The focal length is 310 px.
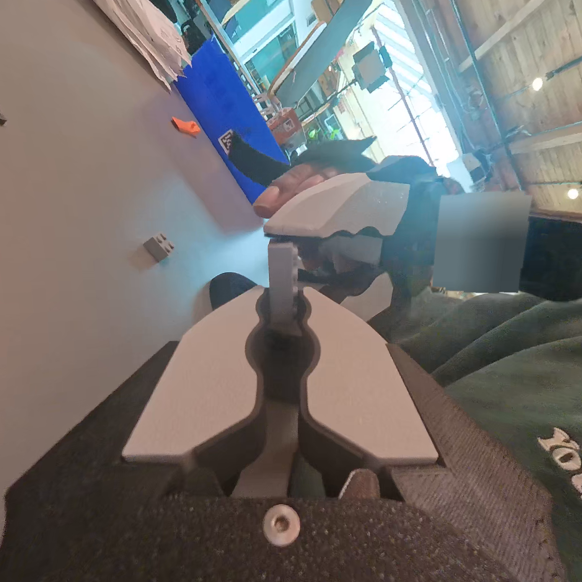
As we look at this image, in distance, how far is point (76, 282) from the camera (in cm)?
15.0

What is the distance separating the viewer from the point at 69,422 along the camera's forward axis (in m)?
0.112

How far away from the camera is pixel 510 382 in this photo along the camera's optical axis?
25.4 cm

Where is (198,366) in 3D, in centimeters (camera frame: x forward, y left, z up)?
(8.3, 2.5, -2.1)

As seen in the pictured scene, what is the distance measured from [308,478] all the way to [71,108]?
0.319 m

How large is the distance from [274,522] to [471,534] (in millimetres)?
33

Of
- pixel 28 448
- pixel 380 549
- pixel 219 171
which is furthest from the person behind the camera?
pixel 219 171

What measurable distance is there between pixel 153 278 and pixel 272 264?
0.118 m

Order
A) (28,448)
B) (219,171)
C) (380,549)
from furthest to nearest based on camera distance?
(219,171)
(28,448)
(380,549)

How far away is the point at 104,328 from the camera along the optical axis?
0.492 ft

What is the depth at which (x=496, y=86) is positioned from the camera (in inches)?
165.95

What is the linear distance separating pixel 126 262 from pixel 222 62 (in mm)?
489

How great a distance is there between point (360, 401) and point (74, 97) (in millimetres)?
300

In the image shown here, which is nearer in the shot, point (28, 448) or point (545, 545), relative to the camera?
point (545, 545)

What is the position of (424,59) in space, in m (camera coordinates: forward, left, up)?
(4.463, -1.807, 3.093)

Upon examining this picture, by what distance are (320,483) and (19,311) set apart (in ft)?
0.675

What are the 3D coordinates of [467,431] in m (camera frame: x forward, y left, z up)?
(0.067, -0.040, -0.032)

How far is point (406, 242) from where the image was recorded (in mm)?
188

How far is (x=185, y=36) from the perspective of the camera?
360.4 centimetres

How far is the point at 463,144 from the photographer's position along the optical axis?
4.563 metres

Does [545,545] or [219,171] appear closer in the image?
[545,545]

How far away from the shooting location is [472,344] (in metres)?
0.326
